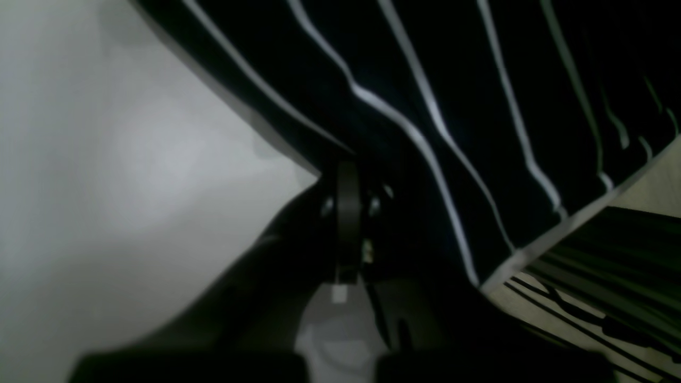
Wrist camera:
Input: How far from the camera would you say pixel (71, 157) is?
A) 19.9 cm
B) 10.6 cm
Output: B
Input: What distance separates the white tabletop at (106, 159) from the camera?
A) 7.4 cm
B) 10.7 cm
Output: B
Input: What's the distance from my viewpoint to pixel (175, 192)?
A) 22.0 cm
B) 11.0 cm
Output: B
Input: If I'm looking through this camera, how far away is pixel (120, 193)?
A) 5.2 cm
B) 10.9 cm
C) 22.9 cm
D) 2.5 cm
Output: B
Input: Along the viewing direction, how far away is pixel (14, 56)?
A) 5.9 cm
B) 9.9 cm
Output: B
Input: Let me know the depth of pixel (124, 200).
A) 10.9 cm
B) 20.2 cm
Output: A
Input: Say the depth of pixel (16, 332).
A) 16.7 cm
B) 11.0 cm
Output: B
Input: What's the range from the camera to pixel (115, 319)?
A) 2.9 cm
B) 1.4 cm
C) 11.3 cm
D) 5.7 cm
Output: C
